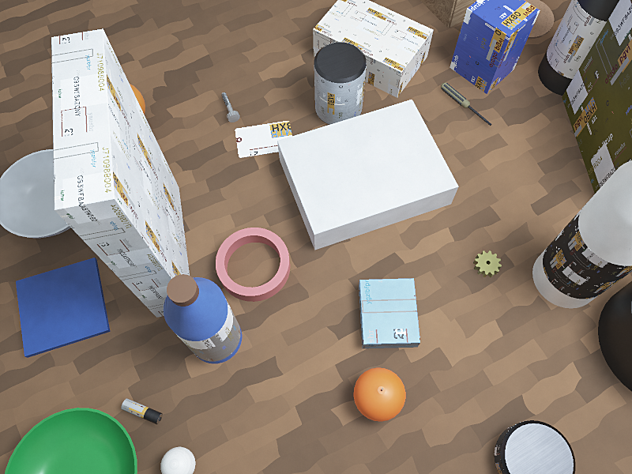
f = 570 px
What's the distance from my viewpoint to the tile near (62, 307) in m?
approx. 0.761 m
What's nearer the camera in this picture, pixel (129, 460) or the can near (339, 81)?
pixel (129, 460)
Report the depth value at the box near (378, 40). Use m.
approx. 0.875 m
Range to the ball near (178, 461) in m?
approx. 0.650 m
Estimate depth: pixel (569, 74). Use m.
approx. 0.860 m
